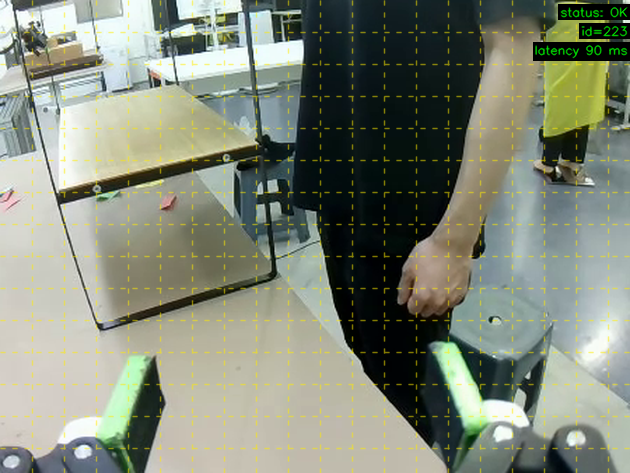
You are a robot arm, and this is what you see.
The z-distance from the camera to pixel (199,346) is 47.8 centimeters.
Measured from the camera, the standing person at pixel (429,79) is 53.8 centimeters away.
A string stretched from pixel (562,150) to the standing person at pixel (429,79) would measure 291.5 centimeters.
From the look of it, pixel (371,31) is 54.3 centimeters from the camera.
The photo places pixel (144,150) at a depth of 50.9 centimeters.
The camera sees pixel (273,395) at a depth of 42.1 centimeters.
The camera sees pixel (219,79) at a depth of 182.2 centimeters.
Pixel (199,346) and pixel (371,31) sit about 39.2 centimeters from each other.
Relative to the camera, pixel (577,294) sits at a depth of 200.4 centimeters.
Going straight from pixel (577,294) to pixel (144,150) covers 203.5 centimeters.
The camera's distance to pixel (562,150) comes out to 301.0 centimeters.
